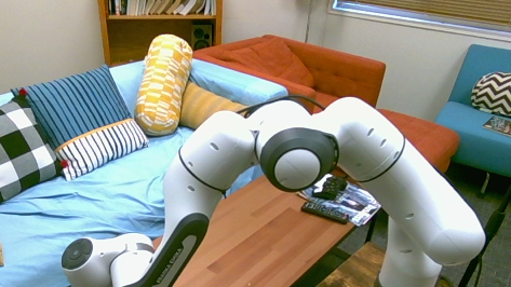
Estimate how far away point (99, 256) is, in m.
0.81
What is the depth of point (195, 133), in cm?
73.7
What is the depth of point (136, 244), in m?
0.84
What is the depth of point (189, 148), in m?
0.73
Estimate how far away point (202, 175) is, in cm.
73.0
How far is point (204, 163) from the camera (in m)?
0.72
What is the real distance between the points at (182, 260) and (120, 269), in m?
0.13
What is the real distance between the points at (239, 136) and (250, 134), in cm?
2.2
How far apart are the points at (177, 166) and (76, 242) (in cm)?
25.9
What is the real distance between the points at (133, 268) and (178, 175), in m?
0.20
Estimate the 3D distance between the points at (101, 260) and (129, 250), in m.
0.06
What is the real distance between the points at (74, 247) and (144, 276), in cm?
15.6
